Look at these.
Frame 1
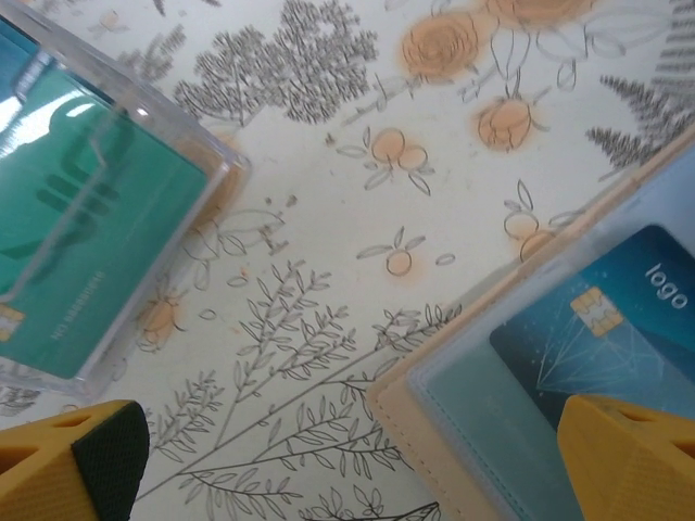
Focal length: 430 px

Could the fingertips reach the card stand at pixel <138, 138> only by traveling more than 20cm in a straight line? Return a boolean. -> False
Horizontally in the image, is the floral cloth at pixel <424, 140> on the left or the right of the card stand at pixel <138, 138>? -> Right
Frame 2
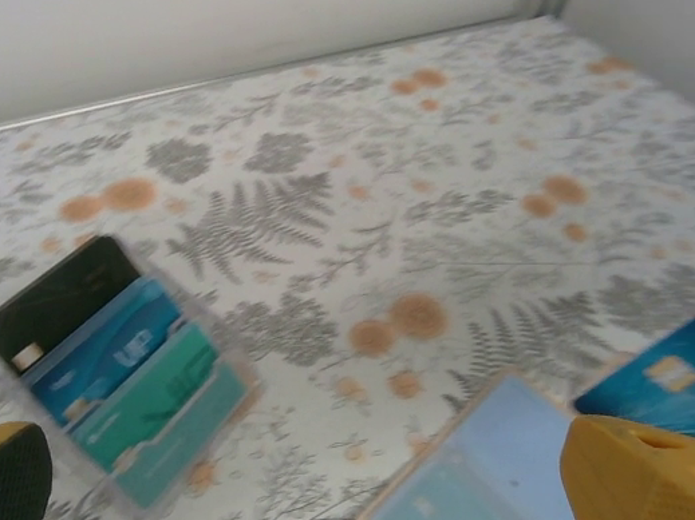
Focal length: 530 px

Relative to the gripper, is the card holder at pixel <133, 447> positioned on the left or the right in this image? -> Left
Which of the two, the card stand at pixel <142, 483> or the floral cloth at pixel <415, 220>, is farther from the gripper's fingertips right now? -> The floral cloth
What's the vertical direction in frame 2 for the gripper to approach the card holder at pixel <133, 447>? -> Down
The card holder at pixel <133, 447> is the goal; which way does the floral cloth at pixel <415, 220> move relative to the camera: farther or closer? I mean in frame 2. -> Closer
